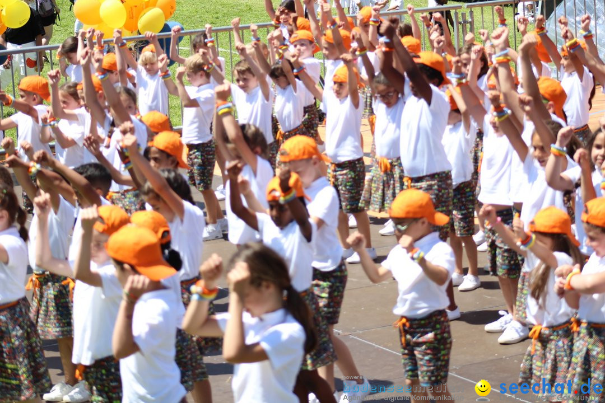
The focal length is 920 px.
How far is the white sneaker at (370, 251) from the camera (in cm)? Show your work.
Opposite edges: (345, 259), (376, 252)
True size across the line of sight ≈ 30.4 cm
Apparent size = sqrt((376 - 345)^2 + (259 - 252)^2) = 32 px
Distance from the camera = focal length * true size / apparent size = 920 * 30.4 / 32 = 874.0 cm
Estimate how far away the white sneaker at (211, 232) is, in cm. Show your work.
Opposite edges: (202, 235), (223, 235)
True size across the line of sight ≈ 22.3 cm
Apparent size = 223 - 202 = 21 px
Distance from the camera = focal length * true size / apparent size = 920 * 22.3 / 21 = 977.0 cm
